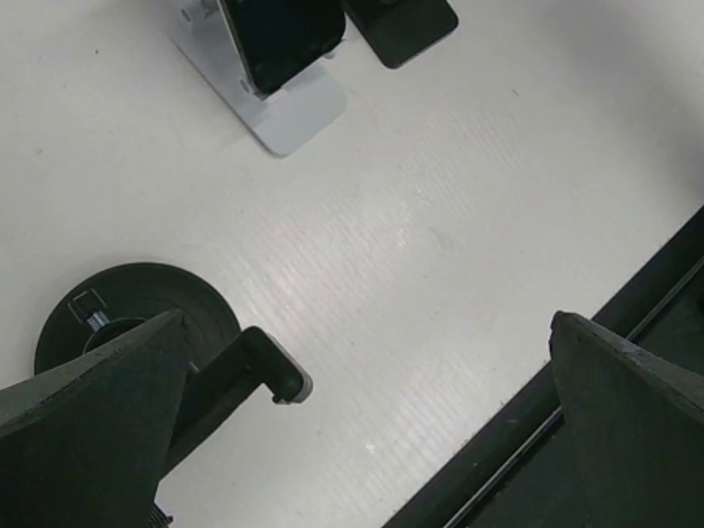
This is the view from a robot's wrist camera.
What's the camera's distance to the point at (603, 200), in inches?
~18.3 in.
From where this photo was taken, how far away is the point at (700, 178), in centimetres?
~49.7 cm.
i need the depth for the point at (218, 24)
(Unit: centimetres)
~39.2 cm.
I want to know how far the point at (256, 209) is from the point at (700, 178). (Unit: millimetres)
~370 mm.
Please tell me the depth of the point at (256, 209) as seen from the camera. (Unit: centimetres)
~38.9 cm.
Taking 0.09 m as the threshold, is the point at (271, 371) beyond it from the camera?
Yes.
